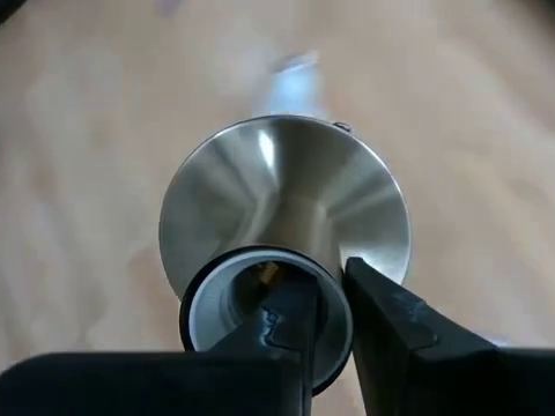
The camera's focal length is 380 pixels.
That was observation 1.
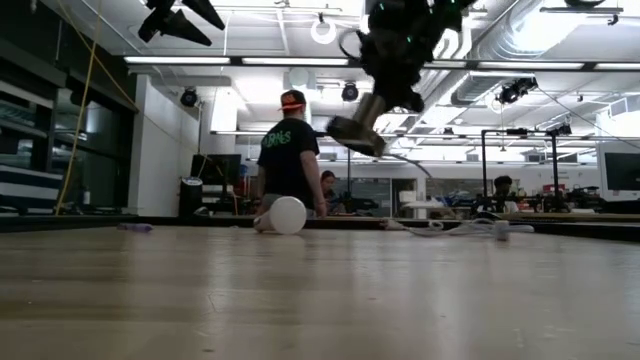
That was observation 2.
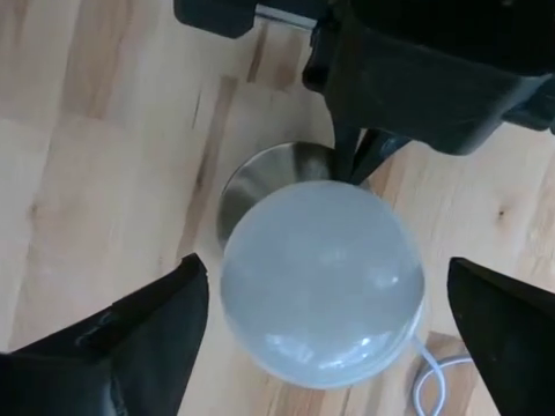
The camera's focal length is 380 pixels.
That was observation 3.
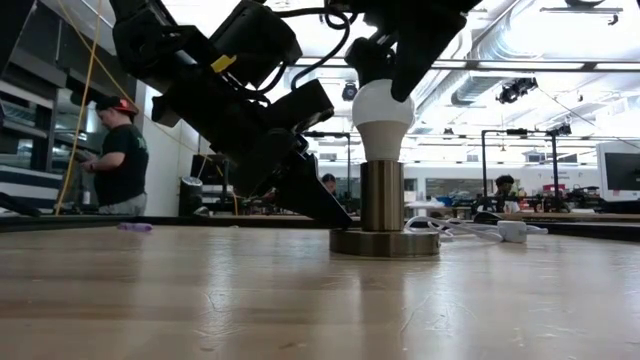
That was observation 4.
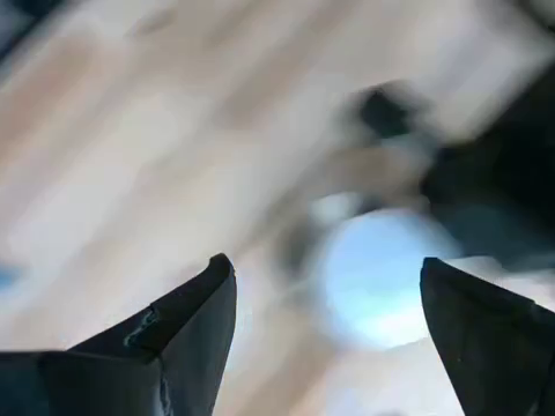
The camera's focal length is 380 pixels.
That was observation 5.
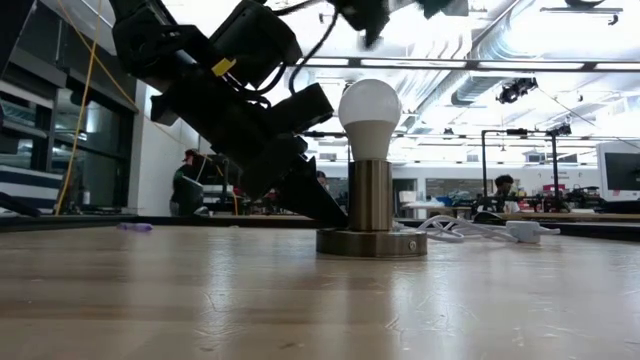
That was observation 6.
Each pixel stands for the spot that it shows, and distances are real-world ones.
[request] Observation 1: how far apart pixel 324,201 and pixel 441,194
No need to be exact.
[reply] 17 cm
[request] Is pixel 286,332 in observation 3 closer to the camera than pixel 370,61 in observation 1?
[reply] yes
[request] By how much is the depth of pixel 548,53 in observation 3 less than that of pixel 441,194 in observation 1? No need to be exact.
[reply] 20 cm
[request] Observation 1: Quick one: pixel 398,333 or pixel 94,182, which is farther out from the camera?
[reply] pixel 94,182
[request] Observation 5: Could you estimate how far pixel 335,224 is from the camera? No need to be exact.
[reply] 30 cm
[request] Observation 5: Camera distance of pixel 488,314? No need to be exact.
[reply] 7 cm
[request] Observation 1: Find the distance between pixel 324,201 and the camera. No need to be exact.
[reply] 14 cm
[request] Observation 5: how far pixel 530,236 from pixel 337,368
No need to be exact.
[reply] 19 cm
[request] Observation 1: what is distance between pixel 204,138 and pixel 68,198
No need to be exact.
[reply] 17 cm
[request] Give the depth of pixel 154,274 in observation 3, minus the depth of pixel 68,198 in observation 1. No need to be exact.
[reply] -16 cm
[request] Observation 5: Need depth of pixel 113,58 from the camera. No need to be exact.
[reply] 31 cm
